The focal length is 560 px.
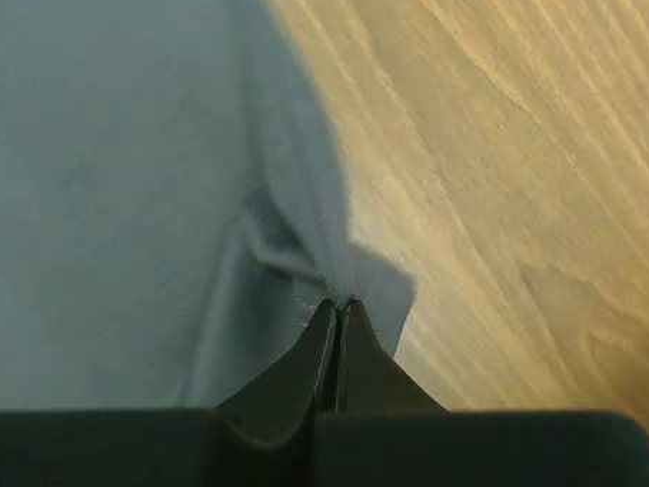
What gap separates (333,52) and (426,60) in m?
0.031

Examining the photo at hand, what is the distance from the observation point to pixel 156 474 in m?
0.033

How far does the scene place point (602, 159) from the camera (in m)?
0.195

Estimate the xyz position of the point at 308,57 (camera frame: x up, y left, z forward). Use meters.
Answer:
(0.059, 0.005, 0.177)

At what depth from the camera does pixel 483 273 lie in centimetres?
19.2

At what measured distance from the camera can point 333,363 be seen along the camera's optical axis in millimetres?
105

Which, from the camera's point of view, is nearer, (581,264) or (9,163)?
(9,163)

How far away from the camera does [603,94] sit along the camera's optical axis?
0.192m

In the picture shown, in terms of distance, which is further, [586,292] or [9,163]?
[586,292]

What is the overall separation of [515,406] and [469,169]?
0.287ft

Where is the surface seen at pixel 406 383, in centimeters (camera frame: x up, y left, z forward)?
(-2.3, -1.3, 9.0)

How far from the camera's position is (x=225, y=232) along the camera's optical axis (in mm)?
182

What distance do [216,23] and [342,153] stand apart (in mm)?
55

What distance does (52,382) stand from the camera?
0.182 meters

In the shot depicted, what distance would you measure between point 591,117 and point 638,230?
0.151 feet

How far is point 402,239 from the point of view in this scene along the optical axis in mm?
187

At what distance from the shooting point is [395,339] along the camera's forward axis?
189 mm

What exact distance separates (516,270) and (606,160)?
52 mm

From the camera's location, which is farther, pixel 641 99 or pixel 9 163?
pixel 641 99

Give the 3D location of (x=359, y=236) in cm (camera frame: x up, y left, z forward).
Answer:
(0.2, -1.2, 18.5)

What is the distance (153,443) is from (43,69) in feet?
0.539
